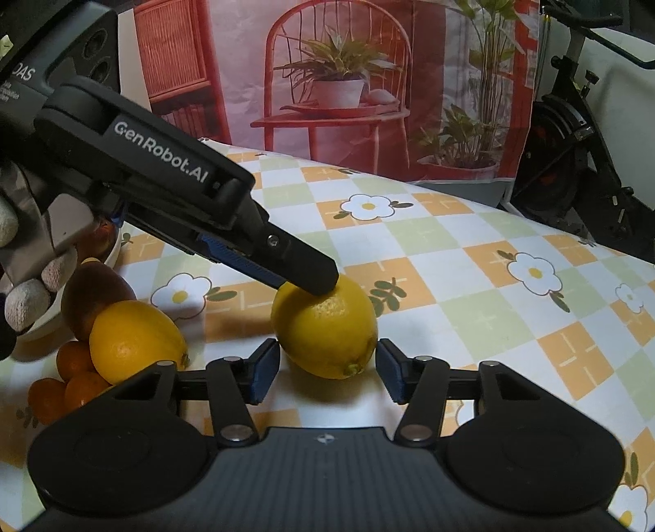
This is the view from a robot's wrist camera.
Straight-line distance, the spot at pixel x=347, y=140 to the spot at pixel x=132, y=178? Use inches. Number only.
33.4

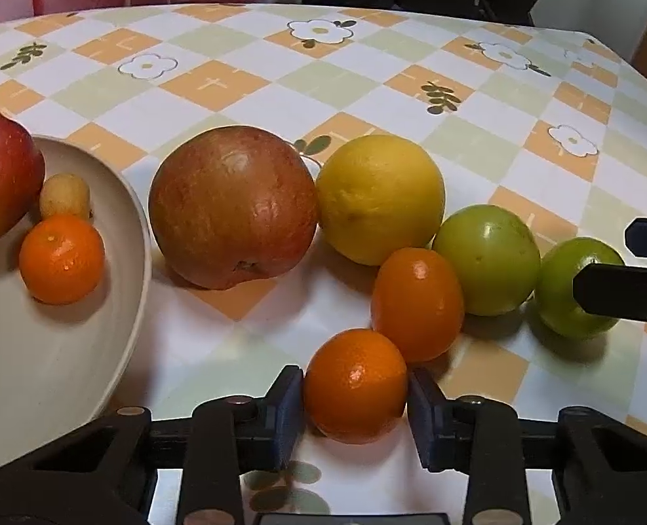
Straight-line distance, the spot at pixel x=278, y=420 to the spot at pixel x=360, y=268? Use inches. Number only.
4.6

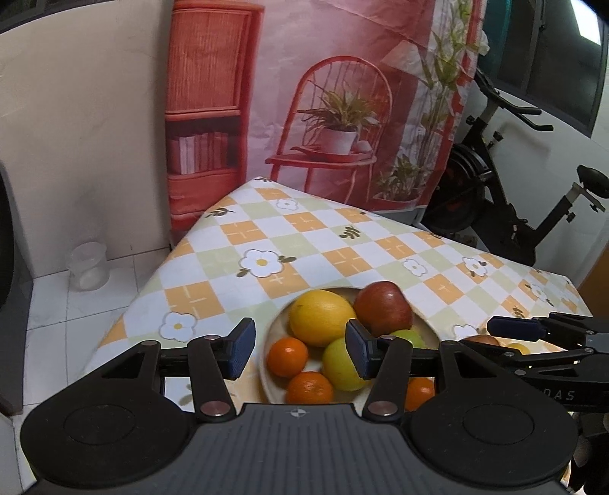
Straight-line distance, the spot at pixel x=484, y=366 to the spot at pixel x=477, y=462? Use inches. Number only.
1.5

